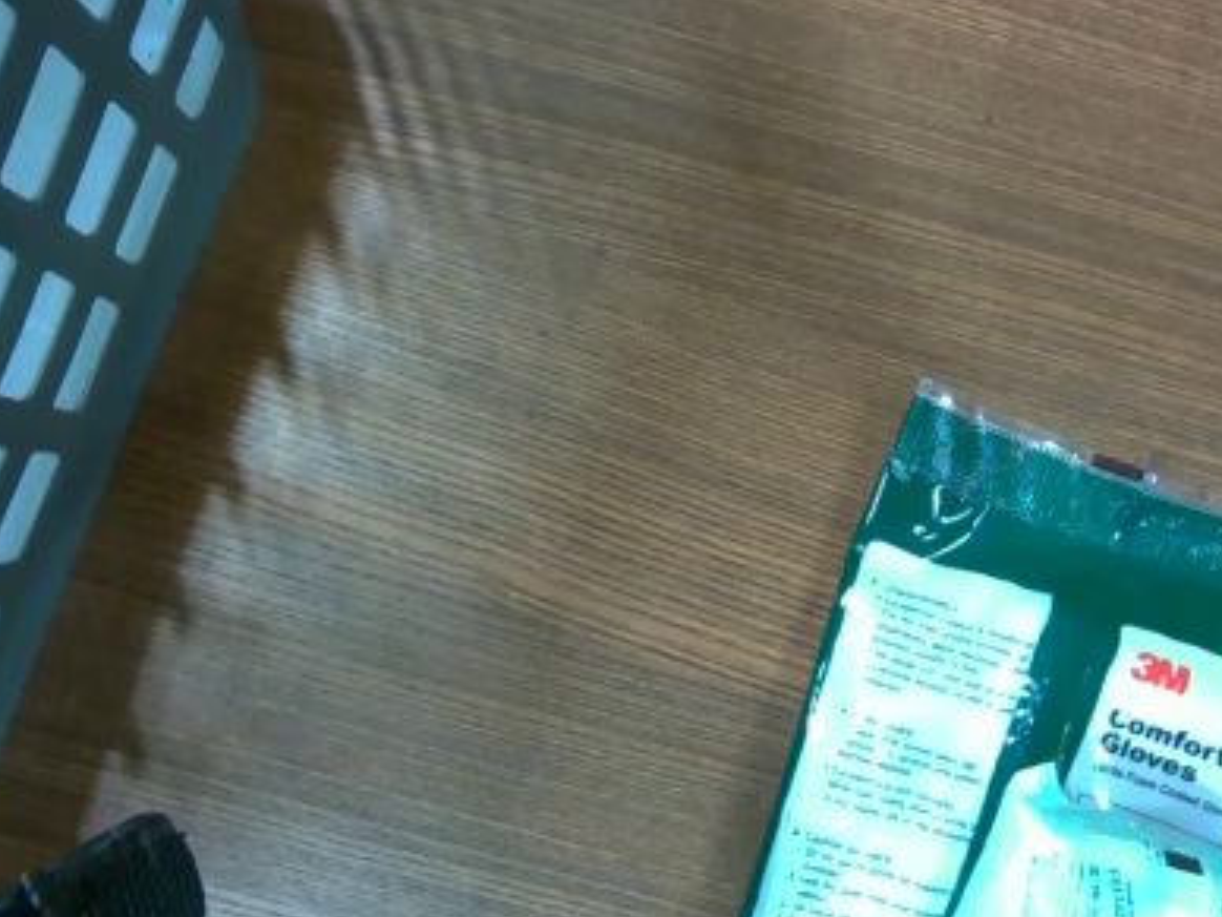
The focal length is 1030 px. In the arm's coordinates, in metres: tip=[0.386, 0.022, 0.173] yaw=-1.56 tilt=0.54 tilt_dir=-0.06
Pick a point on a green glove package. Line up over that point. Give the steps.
Green glove package: at (1084, 647)
Spot straight below the gripper: (704, 690)
Error right in the picture ≈ 0.101 m
Error up in the picture ≈ 0.012 m
Picture right, in the arm's axes = (cos(yaw), sin(yaw)) = (cos(-1.56), sin(-1.56)) = (0.011, -1.000)
Picture up, in the arm's axes = (-sin(yaw), cos(yaw)) = (1.000, 0.011)
Move = error right × picture right + error up × picture up = 0.101 × (0.011, -1.000) + 0.012 × (1.000, 0.011) = (0.013, -0.101) m
New position = tip + move = (0.386, 0.022) + (0.013, -0.101) = (0.399, -0.079) m
Length of the move = √(0.013² + (-0.101)²) = 0.102 m
Lined up before the move (within 0.02 m)? 0.102 ≥ 0.02, so no
